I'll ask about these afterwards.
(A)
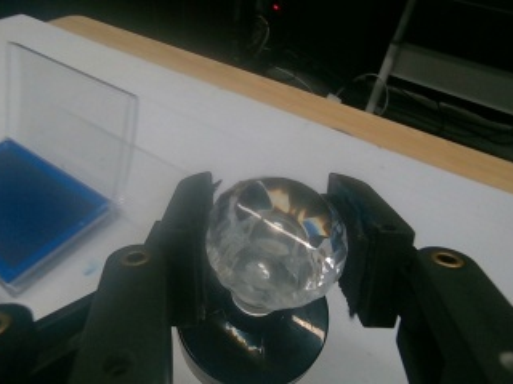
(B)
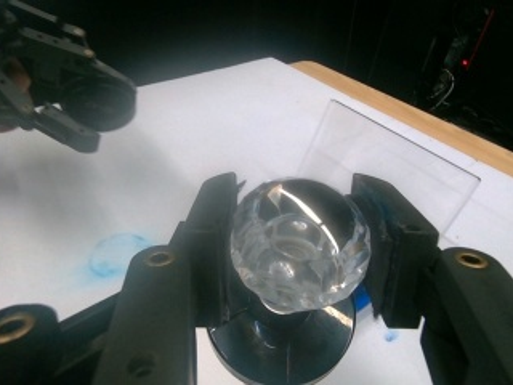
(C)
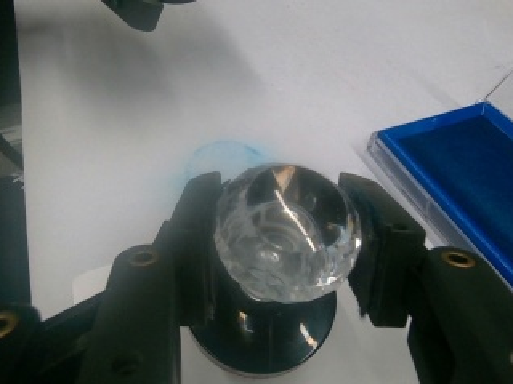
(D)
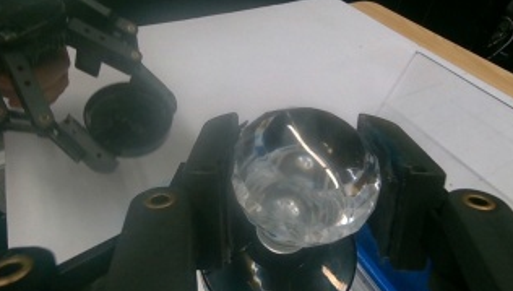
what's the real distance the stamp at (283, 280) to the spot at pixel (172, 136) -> 241 mm.
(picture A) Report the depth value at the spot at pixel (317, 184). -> 318 mm.
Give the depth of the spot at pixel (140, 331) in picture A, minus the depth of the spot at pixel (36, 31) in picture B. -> -207 mm.
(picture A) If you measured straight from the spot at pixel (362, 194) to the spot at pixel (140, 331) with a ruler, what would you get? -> 65 mm.
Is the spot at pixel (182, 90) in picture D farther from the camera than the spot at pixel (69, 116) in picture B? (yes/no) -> Yes.
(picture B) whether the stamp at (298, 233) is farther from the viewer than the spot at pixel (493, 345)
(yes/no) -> Yes.
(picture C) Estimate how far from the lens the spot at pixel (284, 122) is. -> 223 mm.
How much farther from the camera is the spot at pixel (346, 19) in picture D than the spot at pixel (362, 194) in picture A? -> 434 mm.
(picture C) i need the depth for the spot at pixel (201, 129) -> 215 mm.
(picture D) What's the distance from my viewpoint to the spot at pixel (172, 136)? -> 317 mm.
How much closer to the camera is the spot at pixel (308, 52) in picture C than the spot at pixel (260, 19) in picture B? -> 1034 mm.
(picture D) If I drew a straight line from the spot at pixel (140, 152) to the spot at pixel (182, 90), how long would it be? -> 166 mm.
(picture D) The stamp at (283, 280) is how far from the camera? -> 94 mm.
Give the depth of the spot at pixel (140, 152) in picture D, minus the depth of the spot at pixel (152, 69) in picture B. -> -854 mm.
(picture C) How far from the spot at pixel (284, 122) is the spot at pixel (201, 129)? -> 53 mm.
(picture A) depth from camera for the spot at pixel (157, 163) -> 315 mm.
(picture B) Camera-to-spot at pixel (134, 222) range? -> 306 mm.
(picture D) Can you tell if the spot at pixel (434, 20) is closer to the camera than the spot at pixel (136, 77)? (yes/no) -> No.
